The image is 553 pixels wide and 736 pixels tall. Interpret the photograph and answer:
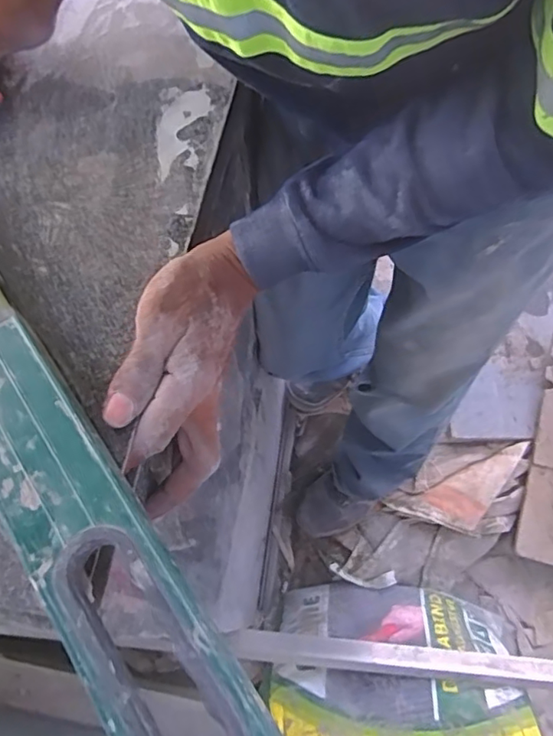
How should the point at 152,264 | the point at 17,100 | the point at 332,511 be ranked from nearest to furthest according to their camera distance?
the point at 152,264, the point at 17,100, the point at 332,511

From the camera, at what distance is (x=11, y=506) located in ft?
0.902

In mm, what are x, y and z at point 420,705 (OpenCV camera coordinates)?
(223, 525, 855)

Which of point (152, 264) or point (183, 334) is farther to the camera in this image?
point (152, 264)

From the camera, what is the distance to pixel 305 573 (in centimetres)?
108.0

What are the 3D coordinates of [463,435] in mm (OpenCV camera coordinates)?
(364, 132, 1067)

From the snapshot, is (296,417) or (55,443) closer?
(55,443)

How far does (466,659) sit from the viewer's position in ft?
2.895

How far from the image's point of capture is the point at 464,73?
1.021 feet

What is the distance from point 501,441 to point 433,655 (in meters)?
0.417

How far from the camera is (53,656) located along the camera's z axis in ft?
3.377

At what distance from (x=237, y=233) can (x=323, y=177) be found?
0.064 m

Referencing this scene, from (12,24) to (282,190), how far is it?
241 mm

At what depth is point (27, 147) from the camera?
410 millimetres

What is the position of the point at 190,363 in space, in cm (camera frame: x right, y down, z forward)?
(-4.9, -0.3, 30.6)

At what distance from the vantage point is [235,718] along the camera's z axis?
0.756 ft

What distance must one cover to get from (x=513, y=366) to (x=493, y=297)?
2.343 ft

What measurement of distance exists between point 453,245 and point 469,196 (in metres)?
0.162

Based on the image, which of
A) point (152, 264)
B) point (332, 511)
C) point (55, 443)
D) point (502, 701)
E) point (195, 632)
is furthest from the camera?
point (332, 511)

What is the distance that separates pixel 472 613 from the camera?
101.6 centimetres

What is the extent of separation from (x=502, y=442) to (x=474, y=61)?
35.38 inches

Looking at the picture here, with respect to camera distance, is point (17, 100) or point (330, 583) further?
point (330, 583)

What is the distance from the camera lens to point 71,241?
37.2 cm
